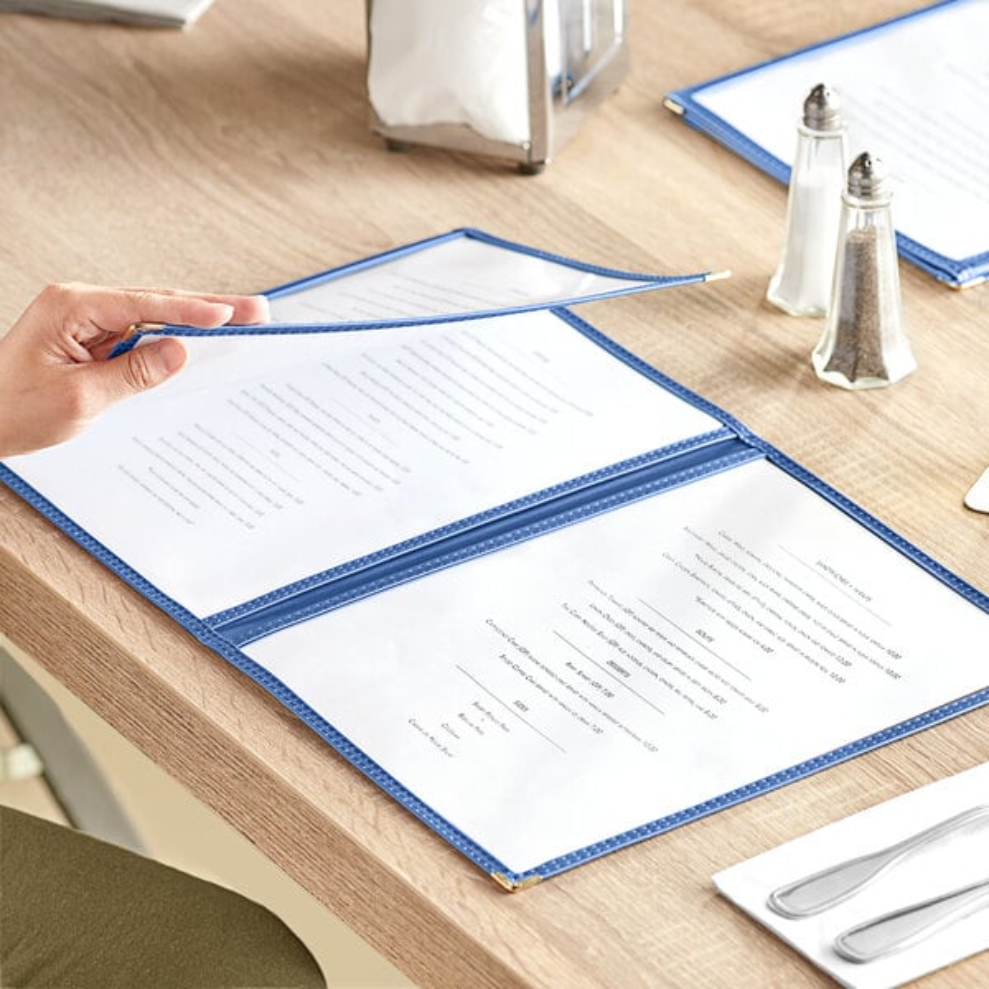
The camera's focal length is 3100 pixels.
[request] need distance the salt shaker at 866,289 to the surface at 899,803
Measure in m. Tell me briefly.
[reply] Around 0.26 m.
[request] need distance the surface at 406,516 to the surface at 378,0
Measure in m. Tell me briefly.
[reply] Around 0.30 m.
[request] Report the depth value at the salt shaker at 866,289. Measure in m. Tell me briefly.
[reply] Somewhere near 1.25 m.
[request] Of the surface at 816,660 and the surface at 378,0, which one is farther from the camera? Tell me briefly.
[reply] That's the surface at 378,0.
